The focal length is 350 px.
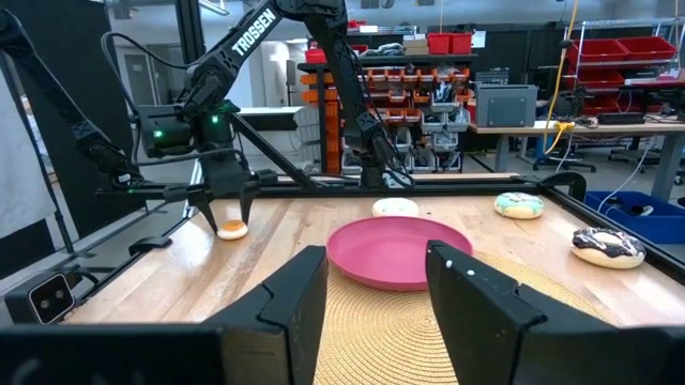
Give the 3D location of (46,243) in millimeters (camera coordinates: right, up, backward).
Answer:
(-2086, -346, -2405)

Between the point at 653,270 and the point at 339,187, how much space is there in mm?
517

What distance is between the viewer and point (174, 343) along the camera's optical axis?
3.4 cm

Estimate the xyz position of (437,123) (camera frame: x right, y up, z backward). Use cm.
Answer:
(54.4, 41.4, -203.9)

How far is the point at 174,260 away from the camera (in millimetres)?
499

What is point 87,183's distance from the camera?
2818 millimetres

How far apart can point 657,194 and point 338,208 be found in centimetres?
275.1

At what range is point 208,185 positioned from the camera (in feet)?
1.772

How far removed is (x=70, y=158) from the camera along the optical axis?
105.35 inches

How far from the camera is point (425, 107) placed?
6.703 feet

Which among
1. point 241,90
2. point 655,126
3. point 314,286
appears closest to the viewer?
point 314,286

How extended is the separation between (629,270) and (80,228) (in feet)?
11.160

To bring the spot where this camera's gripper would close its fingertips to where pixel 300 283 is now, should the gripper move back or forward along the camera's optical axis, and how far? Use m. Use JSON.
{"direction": "back", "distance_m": 0.036}

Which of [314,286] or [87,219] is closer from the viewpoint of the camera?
[314,286]

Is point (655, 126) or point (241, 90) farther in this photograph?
point (241, 90)

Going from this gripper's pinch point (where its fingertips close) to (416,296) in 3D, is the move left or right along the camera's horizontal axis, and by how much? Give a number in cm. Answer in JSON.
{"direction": "right", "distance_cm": 7.2}

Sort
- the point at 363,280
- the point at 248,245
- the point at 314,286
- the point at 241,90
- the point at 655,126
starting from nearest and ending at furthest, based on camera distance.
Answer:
the point at 314,286
the point at 363,280
the point at 248,245
the point at 655,126
the point at 241,90

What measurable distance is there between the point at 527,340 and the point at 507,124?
7.078 ft

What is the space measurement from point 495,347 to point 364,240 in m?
0.444

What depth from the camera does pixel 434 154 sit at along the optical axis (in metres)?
2.171

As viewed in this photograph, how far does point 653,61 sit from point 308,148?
10.324ft

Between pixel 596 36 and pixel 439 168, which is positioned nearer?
pixel 439 168

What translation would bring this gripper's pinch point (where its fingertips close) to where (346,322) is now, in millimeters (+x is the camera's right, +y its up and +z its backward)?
(-9, -114, -249)

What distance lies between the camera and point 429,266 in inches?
4.06

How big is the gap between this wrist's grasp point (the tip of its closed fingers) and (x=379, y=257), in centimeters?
37.1

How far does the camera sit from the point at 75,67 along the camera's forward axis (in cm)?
257.3

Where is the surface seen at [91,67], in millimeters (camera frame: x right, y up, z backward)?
(-2014, 1003, -2734)
